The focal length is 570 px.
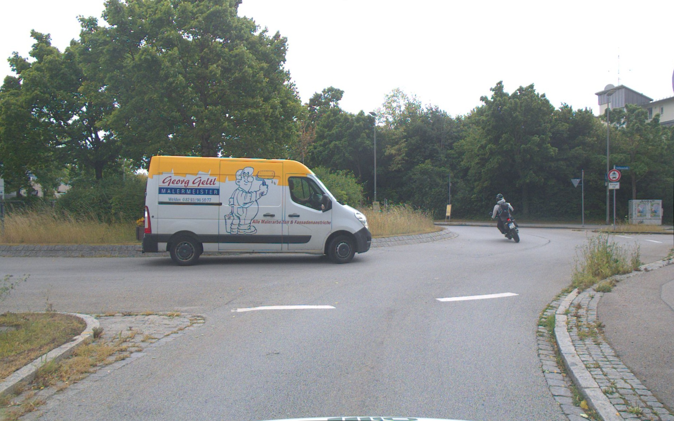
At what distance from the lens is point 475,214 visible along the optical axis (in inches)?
1672

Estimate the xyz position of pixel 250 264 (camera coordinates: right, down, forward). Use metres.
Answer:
(-2.18, 1.28, 13.36)

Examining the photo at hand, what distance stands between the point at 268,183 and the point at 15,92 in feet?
49.6

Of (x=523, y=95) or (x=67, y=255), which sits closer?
(x=67, y=255)

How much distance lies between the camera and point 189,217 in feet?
43.0

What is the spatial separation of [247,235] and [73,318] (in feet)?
20.7

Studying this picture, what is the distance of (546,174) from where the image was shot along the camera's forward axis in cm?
3963

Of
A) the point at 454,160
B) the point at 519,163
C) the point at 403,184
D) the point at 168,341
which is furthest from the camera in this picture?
the point at 403,184

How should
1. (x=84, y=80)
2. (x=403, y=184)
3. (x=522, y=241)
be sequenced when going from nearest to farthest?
(x=522, y=241) → (x=84, y=80) → (x=403, y=184)

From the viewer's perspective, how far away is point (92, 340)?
241 inches

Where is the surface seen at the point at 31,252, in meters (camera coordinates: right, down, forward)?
(-8.71, 1.20, 15.87)

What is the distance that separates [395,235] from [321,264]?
229 inches

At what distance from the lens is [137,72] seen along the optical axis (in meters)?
17.8

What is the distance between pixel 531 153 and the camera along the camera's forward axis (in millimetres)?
38048

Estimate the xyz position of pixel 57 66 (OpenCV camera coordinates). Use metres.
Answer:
(-10.99, -5.16, 21.82)

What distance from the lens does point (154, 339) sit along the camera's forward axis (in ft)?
20.9

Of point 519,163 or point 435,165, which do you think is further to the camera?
point 435,165

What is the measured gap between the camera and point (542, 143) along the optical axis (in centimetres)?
3804

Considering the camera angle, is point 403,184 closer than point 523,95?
No

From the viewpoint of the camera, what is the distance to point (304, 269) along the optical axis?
40.5 ft

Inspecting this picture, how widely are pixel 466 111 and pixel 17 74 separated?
120 ft

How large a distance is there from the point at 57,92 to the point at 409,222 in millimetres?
14005

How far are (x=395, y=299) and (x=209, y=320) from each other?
298cm
